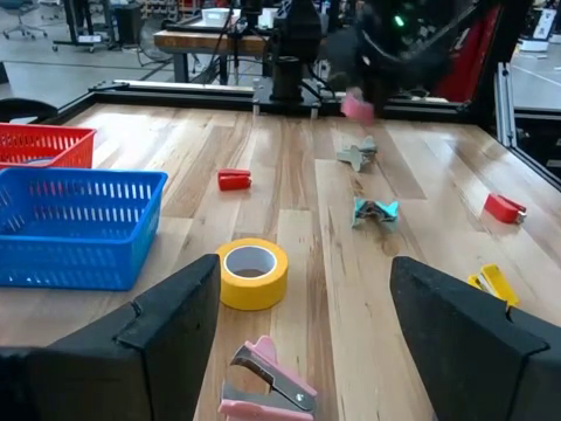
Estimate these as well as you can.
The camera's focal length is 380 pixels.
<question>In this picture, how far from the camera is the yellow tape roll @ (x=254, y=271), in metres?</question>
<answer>0.320</answer>
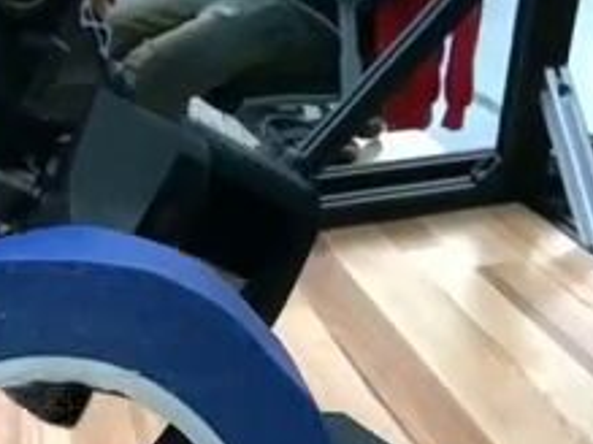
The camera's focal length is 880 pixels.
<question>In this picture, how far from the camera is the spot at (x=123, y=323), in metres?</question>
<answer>0.078</answer>
